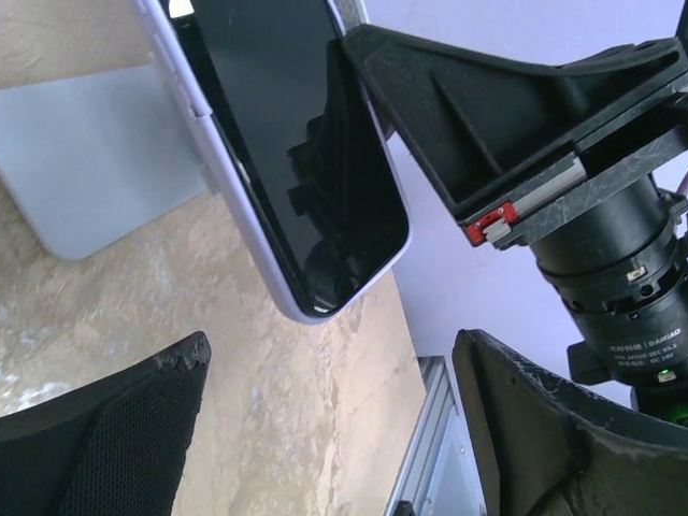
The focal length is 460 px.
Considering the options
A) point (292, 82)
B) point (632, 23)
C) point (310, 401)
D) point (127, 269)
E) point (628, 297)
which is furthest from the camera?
point (632, 23)

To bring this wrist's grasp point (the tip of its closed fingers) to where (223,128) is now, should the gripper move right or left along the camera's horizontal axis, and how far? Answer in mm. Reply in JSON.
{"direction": "left", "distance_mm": 35}

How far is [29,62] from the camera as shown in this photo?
18.9cm

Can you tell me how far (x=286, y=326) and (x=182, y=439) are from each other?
195 mm

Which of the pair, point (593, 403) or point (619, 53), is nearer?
point (593, 403)

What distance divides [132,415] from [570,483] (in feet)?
0.284

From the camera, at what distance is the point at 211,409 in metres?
0.252

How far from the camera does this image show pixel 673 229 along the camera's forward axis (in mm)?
186

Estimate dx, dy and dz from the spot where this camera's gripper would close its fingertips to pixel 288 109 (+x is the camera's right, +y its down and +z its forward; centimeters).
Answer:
(-1.8, -7.7, 1.0)

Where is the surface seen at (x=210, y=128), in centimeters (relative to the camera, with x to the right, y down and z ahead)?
(-3.9, -3.8, 13.8)

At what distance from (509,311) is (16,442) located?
1.715ft

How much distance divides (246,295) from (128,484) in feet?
0.632

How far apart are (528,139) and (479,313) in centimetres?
40.2

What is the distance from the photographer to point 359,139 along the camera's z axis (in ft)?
0.596

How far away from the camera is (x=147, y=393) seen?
10.6cm

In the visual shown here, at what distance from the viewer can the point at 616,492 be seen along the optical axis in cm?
6.2

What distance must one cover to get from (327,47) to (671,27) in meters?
0.352

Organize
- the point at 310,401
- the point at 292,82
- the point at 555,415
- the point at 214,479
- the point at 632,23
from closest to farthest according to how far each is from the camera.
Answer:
the point at 555,415, the point at 292,82, the point at 214,479, the point at 310,401, the point at 632,23

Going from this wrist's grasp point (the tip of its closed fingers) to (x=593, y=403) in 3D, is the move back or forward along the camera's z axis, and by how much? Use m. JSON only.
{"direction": "back", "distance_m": 0.063}

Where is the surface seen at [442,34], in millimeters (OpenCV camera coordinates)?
(92, -209, 430)

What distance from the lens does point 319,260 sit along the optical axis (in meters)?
0.167

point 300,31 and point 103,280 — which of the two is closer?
point 300,31

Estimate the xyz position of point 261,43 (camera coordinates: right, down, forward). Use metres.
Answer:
(-0.026, -0.069, 0.150)

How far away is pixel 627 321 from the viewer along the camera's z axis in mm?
193

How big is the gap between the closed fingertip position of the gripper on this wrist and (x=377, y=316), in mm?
308

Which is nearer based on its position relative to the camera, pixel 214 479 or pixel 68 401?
pixel 68 401

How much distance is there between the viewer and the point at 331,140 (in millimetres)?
172
